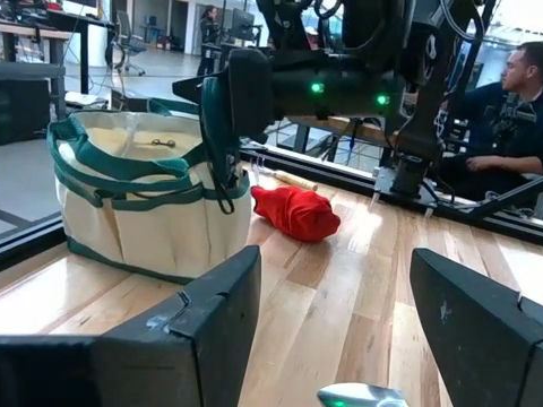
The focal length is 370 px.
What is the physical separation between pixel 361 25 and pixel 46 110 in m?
3.502

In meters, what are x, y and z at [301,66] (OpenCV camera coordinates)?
(0.027, -0.122, 0.325)

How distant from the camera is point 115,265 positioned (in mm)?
398

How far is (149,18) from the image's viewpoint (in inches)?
183.42

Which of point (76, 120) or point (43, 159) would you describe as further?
point (43, 159)

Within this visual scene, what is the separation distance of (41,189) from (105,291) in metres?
2.464

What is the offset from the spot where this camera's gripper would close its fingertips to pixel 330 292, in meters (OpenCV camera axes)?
(0.050, 0.084, 0.313)

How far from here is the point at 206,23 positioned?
451.2 cm

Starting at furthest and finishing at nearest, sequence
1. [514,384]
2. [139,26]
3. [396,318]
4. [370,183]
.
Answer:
[139,26]
[370,183]
[396,318]
[514,384]

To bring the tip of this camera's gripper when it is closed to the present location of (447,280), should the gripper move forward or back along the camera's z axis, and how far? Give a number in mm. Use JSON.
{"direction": "back", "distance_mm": 28}

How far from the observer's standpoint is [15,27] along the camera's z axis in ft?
9.428

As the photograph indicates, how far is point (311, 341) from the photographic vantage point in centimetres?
34.0

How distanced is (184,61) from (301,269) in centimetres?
450.8

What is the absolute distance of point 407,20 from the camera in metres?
0.306

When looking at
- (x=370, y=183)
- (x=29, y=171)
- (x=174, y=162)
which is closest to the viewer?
(x=174, y=162)

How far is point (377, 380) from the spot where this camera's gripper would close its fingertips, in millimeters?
251

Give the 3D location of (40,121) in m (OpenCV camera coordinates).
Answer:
(-1.879, -0.670, 3.158)

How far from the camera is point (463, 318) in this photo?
0.074m

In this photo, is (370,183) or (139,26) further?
(139,26)

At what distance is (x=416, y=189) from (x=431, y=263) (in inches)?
27.34

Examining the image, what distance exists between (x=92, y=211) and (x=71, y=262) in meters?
0.073

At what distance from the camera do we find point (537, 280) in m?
0.539

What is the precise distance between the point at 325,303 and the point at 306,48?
262mm

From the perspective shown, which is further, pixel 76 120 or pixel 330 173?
pixel 330 173

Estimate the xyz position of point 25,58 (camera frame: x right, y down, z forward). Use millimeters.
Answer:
(-2113, -1256, 3351)

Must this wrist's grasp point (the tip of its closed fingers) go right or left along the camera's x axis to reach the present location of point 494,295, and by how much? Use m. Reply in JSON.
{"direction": "right", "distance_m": 0.025}

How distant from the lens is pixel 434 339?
8.8 centimetres
